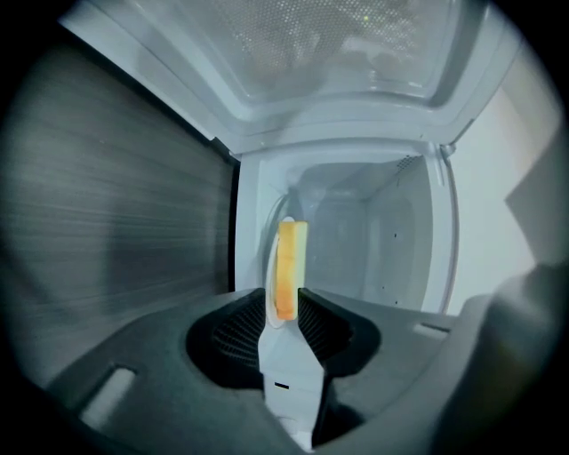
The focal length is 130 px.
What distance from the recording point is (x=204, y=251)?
132mm

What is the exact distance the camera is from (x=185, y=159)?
10.0cm

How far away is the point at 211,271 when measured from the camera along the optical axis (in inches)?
5.49

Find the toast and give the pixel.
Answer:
[292, 262]

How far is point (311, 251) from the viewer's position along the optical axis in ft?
1.125

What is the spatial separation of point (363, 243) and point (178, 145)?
1.228ft

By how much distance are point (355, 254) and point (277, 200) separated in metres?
0.243

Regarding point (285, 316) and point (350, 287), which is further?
point (350, 287)

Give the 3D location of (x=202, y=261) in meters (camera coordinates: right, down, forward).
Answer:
(-0.087, 0.038, 0.128)

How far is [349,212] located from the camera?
1.016ft

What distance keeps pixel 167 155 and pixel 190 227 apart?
0.069 m

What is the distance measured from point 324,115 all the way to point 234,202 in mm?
142

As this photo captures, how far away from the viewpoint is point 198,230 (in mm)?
123

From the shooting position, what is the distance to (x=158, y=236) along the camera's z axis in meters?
0.085

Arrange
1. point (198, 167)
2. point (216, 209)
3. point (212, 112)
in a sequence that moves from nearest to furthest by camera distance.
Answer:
point (212, 112), point (198, 167), point (216, 209)

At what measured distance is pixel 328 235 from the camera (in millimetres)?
328

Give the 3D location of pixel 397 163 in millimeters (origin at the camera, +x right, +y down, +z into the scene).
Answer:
(131, -72, 119)

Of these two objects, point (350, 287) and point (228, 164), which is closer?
point (228, 164)
